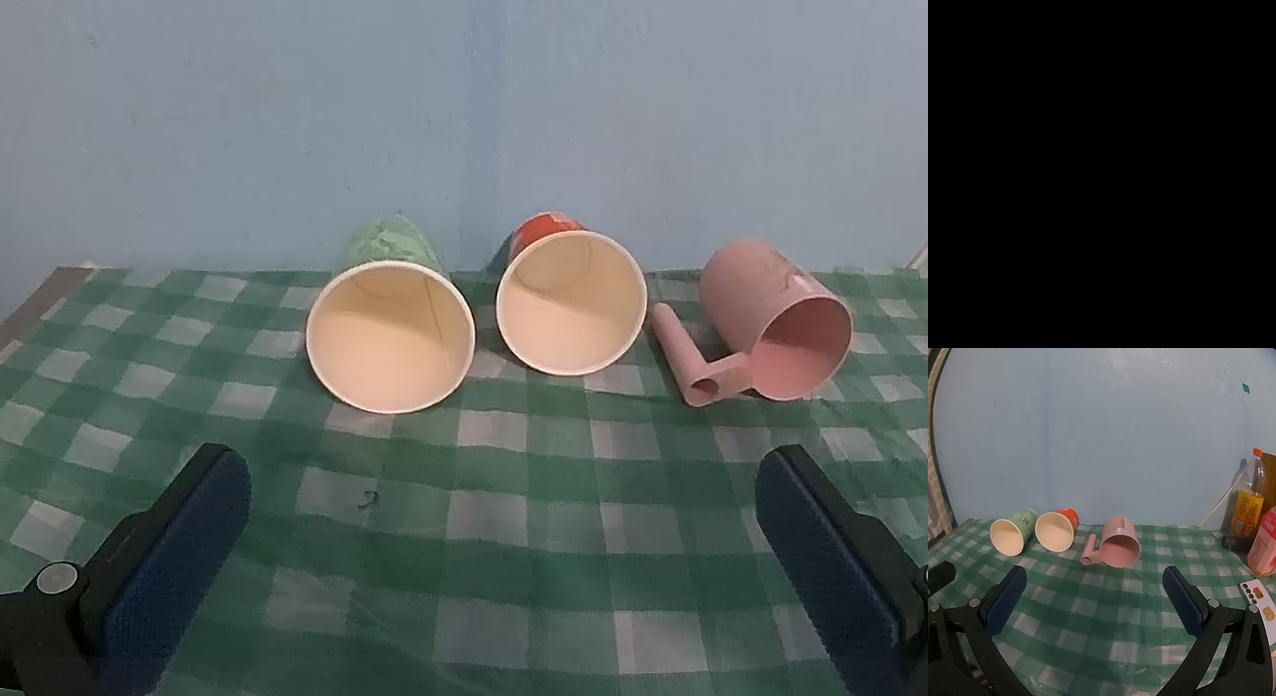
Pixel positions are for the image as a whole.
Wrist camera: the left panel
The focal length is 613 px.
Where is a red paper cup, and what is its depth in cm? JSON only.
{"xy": [570, 311], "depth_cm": 40.5}
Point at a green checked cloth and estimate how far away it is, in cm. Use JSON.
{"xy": [503, 594], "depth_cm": 22.2}
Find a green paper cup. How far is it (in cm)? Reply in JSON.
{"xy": [390, 335], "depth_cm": 35.9}
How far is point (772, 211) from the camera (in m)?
0.469
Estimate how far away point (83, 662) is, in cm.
4.7
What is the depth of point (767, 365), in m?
0.359
